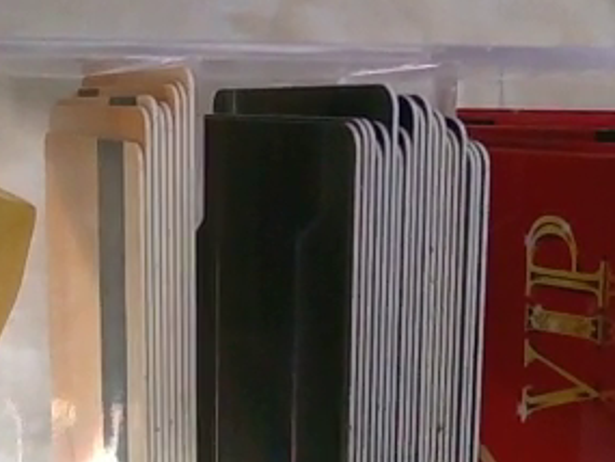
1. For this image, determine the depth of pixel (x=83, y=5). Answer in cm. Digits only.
15.9
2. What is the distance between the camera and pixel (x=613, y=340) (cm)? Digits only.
11.0
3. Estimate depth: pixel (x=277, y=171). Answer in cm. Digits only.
10.4
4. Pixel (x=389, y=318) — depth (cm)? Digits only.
10.1
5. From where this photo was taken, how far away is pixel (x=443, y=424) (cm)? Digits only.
10.6
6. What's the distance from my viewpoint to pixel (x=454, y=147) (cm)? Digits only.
10.3
